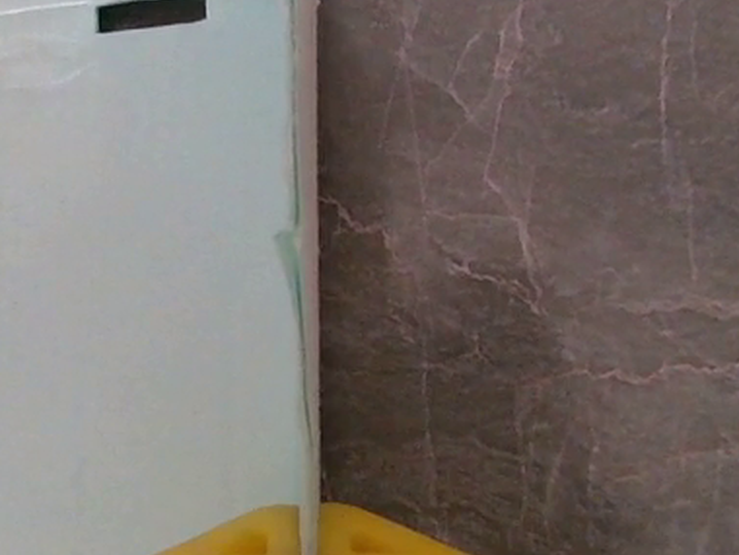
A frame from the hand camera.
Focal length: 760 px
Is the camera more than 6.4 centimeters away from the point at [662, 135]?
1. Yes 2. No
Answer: 1
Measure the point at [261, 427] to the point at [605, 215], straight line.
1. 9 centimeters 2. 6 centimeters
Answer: 2
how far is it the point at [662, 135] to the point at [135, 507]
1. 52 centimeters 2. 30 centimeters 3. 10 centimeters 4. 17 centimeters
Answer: 3
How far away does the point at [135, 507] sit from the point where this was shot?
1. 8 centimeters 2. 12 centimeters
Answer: 2
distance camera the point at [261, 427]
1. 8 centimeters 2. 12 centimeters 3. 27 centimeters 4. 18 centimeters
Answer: 2
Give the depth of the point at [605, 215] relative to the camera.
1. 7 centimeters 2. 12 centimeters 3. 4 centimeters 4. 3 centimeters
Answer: 2
